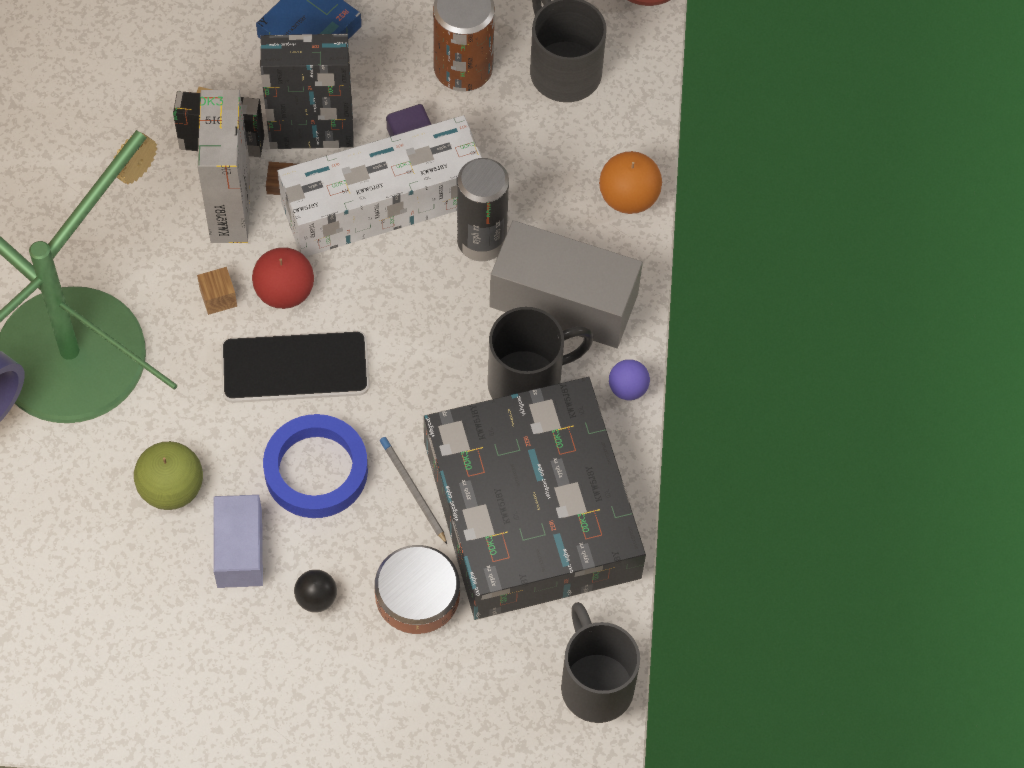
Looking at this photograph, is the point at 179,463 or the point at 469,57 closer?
the point at 179,463

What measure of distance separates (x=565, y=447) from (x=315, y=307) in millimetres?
329

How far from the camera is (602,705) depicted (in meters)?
2.443

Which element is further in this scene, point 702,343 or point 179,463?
point 702,343

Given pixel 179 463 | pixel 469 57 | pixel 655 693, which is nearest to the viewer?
pixel 179 463

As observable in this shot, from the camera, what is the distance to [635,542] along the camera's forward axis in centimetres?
250.4

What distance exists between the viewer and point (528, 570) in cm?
248.8

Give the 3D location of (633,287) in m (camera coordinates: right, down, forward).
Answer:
(0.126, -0.100, 2.625)

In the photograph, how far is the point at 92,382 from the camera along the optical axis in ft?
8.610

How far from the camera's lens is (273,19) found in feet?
9.213

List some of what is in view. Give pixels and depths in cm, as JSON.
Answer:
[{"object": "pencil", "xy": [413, 488], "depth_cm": 258.7}, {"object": "can", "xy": [482, 208], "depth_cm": 260.7}]

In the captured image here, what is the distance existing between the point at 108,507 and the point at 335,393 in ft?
0.855

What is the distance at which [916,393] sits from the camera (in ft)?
11.831

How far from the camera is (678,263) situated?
3689 millimetres

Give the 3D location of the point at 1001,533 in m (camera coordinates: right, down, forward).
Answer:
(0.679, 0.207, 3.514)

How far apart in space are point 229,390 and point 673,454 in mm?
1065

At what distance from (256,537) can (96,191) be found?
1.230 ft

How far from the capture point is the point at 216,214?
2660 mm
